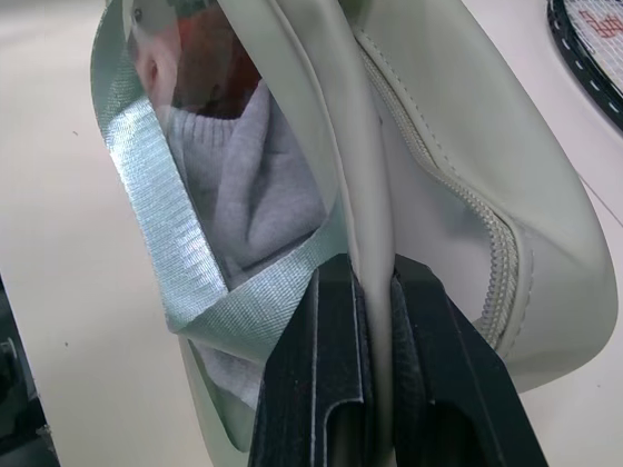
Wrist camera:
Question: In terms of distance from the camera, does point x=277, y=49 exceed point x=170, y=91?
[A] No
[B] Yes
Answer: A

Question: Guess how far point x=531, y=47 is from the lens.
[A] 14.1 centimetres
[B] 24.5 centimetres
[C] 8.1 centimetres
[D] 42.5 centimetres
Answer: D

Question: Depth reading at point x=9, y=274?
[A] 33.0 centimetres
[B] 13.4 centimetres
[C] 51.7 centimetres
[D] 21.0 centimetres
Answer: D

